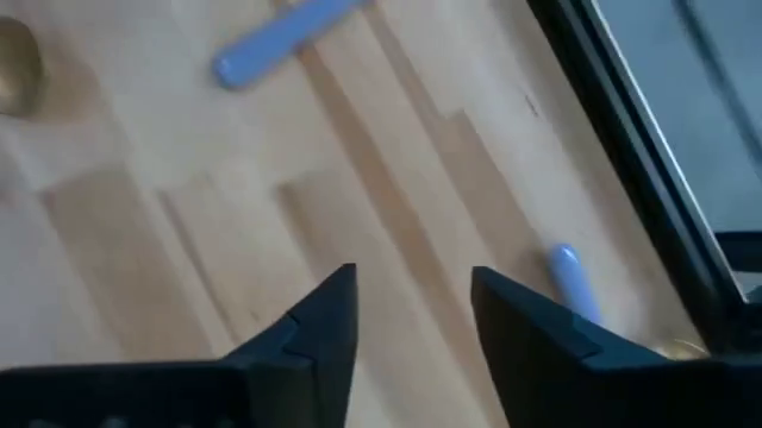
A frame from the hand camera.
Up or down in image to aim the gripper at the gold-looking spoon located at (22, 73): up
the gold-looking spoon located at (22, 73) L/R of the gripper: left
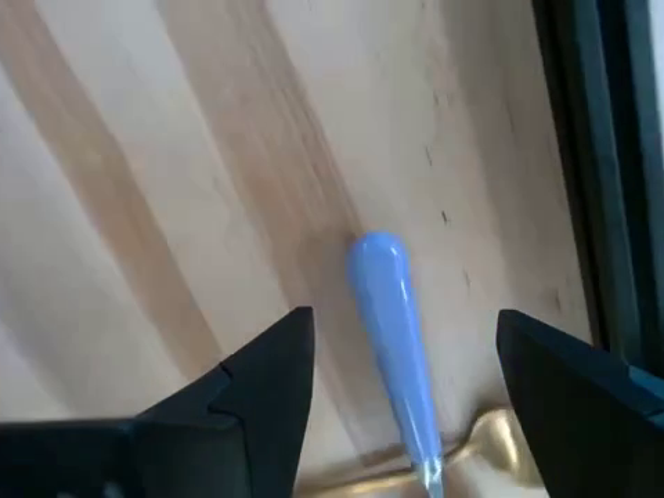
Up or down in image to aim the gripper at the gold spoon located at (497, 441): down
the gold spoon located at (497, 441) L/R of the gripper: right
